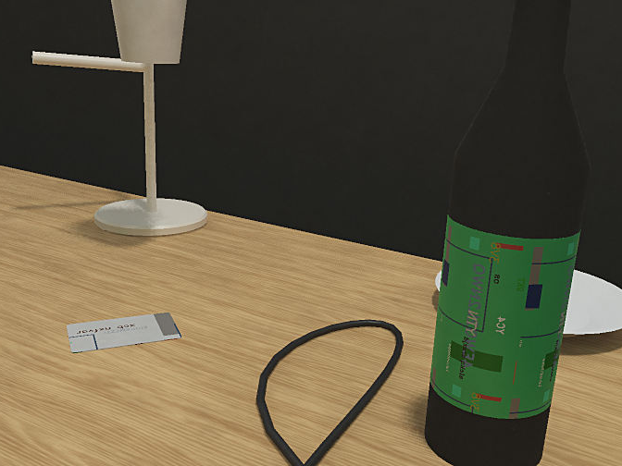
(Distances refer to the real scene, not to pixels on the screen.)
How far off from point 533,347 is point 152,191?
597 millimetres

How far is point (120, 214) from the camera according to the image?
85.3cm

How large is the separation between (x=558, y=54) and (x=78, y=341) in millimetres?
414

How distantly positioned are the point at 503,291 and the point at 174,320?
12.70 inches

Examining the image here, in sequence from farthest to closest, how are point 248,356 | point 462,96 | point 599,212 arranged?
point 462,96
point 599,212
point 248,356

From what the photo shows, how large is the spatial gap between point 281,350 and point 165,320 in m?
0.120

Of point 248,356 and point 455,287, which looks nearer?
point 455,287

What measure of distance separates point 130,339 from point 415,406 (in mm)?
237

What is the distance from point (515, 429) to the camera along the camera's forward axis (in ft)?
1.276

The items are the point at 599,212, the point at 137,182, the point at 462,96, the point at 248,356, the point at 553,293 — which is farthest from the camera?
the point at 137,182

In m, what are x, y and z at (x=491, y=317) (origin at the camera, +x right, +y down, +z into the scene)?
(0.101, 0.047, 0.371)

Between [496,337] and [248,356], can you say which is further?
[248,356]

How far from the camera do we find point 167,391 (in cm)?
47.7

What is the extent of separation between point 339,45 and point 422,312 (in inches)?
21.12

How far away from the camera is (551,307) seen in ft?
1.214

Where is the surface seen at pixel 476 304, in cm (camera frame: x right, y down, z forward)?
(9.3, 4.0, 37.4)

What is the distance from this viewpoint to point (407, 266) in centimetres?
75.2

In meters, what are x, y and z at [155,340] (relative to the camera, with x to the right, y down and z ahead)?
(-0.127, 0.088, 0.550)

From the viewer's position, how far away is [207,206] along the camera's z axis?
4.032 ft

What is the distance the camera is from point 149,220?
2.727ft

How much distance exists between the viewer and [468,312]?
14.90 inches

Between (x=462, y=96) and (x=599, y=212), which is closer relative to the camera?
(x=599, y=212)

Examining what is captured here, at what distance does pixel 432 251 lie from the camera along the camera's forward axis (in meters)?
1.018
